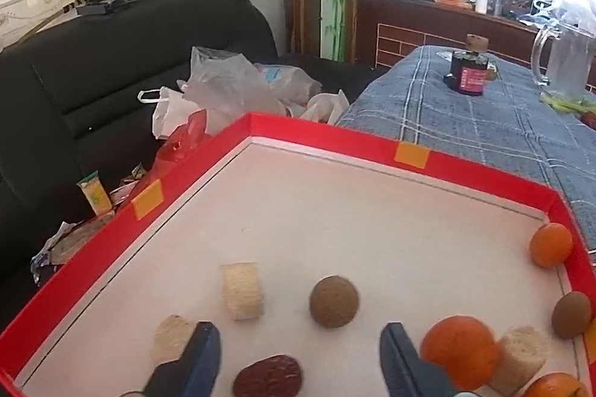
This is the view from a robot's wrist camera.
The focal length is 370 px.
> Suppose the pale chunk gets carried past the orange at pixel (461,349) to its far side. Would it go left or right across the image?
right
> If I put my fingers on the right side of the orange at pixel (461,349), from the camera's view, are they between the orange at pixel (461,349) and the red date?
no
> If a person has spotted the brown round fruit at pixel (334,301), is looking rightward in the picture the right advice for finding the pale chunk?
no
